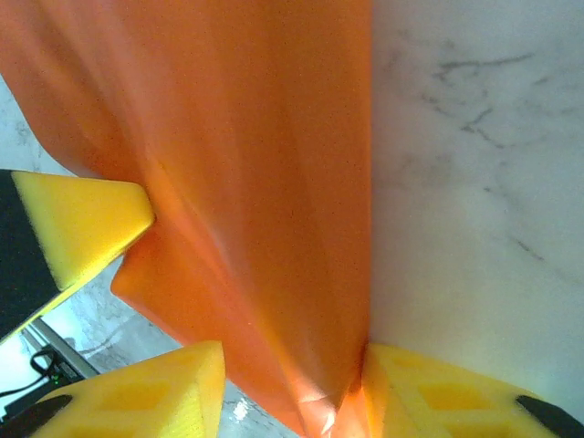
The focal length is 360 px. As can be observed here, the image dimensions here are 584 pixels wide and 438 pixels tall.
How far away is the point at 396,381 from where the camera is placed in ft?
0.230

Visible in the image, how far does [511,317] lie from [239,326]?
0.250 feet

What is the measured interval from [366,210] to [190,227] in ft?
0.196

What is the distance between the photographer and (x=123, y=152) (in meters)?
0.128

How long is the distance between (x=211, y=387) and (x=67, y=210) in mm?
64

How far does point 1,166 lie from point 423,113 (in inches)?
14.28

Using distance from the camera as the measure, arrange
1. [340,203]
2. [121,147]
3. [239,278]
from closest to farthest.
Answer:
[340,203], [239,278], [121,147]

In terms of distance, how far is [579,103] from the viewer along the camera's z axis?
5.0 cm

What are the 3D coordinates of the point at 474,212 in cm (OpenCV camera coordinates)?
(3.3, -0.2, 6.4)

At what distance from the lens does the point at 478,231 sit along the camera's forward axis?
2.55 inches

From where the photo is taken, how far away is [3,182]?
0.311ft

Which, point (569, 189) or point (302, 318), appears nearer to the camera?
point (569, 189)

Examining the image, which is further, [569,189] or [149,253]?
[149,253]

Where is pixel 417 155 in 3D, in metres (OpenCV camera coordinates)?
(0.024, -0.013, 0.067)

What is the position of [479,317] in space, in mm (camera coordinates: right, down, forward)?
(37, 19, 70)

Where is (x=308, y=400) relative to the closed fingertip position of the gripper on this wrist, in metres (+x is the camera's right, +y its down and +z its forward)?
(0.004, 0.013, 0.005)

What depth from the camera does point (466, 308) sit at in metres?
0.071

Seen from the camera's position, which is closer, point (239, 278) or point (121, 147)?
point (239, 278)

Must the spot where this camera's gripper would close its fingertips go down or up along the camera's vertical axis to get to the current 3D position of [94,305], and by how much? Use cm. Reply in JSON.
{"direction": "down", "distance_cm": 2.4}

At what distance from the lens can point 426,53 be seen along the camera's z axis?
0.198 feet

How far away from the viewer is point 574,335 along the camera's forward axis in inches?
2.36

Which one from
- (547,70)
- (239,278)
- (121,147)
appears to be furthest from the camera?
(121,147)

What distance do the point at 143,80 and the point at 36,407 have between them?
0.085 m

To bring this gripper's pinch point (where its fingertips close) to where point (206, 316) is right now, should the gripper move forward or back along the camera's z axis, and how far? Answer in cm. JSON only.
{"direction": "forward", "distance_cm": 3.2}

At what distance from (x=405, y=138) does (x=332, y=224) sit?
0.94 inches

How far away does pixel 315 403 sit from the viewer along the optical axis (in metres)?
0.097

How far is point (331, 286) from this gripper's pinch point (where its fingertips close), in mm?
24
